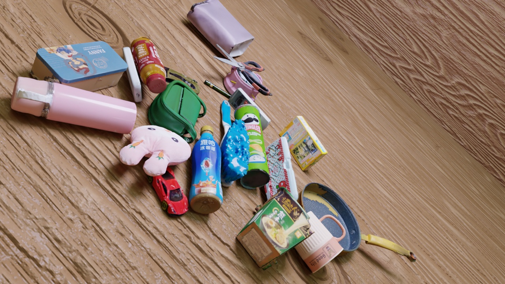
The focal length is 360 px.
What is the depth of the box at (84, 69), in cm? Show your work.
Edge pixels: (30, 73), (126, 62)
Real size ≈ 19.5 cm
Apparent size = √((126 − 30)² + (73 − 62)²) = 97 px
Depth = focal length × real size ÷ apparent size = 360 × 19.5 ÷ 97 = 72.4 cm
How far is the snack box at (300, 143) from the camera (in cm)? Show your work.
Edge pixels: (288, 123), (316, 162)
Real size ≈ 13.9 cm
Apparent size = √((316 − 288)² + (162 − 123)²) = 48 px
Depth = focal length × real size ÷ apparent size = 360 × 13.9 ÷ 48 = 104.2 cm
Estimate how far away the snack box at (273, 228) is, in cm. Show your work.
Edge pixels: (246, 251), (301, 206)
Real size ≈ 14.1 cm
Apparent size = √((301 − 246)² + (251 − 206)²) = 71 px
Depth = focal length × real size ÷ apparent size = 360 × 14.1 ÷ 71 = 71.5 cm
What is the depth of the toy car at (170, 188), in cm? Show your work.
Edge pixels: (160, 175), (180, 215)
Real size ≈ 8.4 cm
Apparent size = √((180 − 160)² + (215 − 175)²) = 45 px
Depth = focal length × real size ÷ apparent size = 360 × 8.4 ÷ 45 = 67.2 cm
